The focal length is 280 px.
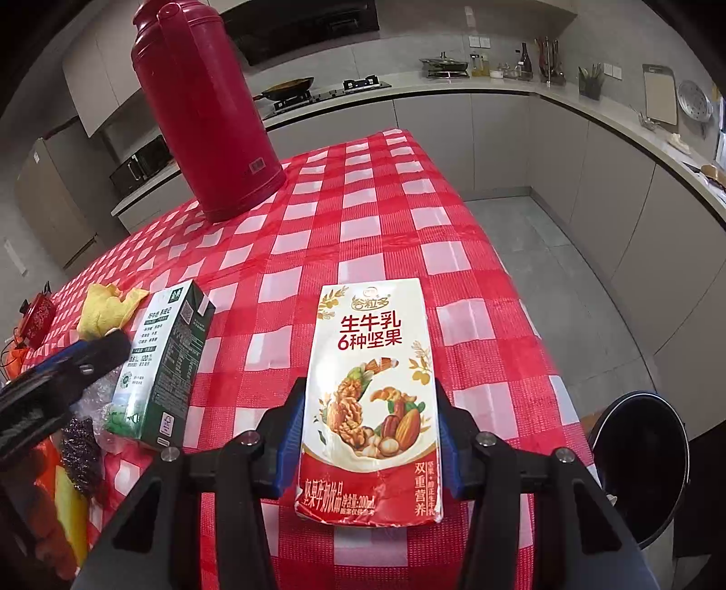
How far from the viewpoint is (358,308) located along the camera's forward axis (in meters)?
0.12

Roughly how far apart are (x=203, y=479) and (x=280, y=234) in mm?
235

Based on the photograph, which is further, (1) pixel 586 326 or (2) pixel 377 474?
(1) pixel 586 326

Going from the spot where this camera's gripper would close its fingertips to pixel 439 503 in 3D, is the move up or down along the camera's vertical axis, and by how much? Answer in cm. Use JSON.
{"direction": "down", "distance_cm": 2.5}

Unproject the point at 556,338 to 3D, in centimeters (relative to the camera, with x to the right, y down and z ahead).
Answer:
(82.5, 11.2, 99.3)

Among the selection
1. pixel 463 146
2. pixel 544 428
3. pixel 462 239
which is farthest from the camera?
pixel 463 146

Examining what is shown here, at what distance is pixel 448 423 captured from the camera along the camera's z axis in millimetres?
85

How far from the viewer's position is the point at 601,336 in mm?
928

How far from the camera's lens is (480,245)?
7.54 inches

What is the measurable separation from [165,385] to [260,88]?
2111mm

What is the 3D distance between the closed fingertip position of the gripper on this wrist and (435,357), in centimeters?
4.3

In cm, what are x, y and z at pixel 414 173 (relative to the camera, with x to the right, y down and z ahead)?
(5.6, -15.5, 27.9)

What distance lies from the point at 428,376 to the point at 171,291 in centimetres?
20.5

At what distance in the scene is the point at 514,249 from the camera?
134.0 cm

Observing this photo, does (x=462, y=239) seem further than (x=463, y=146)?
No

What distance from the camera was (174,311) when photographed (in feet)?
0.56

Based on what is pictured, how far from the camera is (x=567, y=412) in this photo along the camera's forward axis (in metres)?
0.11

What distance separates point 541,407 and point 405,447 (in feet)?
0.27

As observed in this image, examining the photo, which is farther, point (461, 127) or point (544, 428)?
point (461, 127)

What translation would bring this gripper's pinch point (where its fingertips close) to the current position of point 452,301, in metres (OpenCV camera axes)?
(0.053, -0.043, 0.036)

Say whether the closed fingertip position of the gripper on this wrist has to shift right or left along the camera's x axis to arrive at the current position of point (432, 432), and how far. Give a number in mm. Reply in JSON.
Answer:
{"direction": "right", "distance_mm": 22}

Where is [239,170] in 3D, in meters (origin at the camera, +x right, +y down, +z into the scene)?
(-0.153, -0.173, 0.282)

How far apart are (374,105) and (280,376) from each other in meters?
1.49

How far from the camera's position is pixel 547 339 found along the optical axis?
39.54 inches

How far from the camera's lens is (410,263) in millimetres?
193

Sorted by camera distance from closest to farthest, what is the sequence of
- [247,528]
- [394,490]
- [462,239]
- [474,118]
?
[247,528] < [394,490] < [462,239] < [474,118]

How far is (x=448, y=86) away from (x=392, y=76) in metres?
0.52
